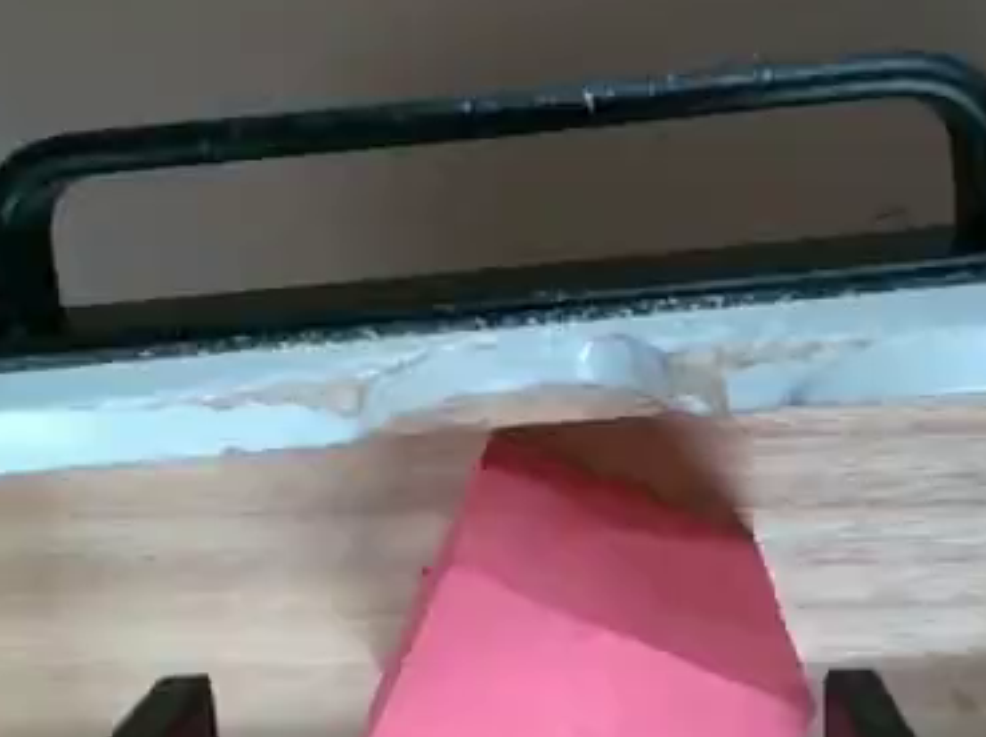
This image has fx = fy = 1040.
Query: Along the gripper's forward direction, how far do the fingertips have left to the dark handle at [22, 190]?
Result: 1.6 cm
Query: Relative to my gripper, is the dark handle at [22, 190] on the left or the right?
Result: Left
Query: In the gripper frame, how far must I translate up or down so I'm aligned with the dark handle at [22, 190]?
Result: Up: 7.3 cm
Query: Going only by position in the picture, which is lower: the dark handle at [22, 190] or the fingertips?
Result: The fingertips
